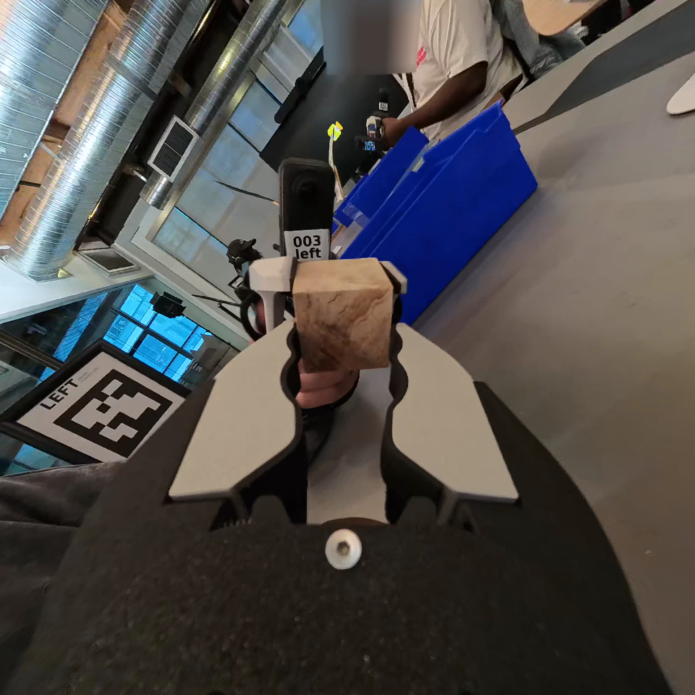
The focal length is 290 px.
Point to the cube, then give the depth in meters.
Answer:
[342,327], 0.122 meters

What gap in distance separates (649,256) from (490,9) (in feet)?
4.237

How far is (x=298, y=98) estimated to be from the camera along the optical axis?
10.600ft

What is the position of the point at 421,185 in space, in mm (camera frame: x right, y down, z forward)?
(127, -278, 498)

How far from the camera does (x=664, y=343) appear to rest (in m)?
0.151

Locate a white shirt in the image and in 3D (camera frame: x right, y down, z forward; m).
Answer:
[451,56], at (0.332, -0.929, 0.932)

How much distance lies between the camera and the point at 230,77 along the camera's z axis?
11.708 ft

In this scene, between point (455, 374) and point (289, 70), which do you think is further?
point (289, 70)

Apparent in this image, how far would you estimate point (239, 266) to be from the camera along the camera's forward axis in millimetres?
1691

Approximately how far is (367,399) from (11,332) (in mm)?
4806

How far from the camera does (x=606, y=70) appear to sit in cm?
38.9

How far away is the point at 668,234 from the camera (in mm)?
185

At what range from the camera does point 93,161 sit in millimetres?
2659

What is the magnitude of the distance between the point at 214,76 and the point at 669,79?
484.0 cm

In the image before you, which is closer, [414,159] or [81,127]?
[414,159]

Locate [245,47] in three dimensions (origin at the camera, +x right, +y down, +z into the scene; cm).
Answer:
(-121.5, -356.0, 346.6)

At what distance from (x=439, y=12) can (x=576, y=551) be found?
1387mm

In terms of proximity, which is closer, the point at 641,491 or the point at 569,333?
the point at 641,491

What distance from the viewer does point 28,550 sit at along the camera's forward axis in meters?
0.257
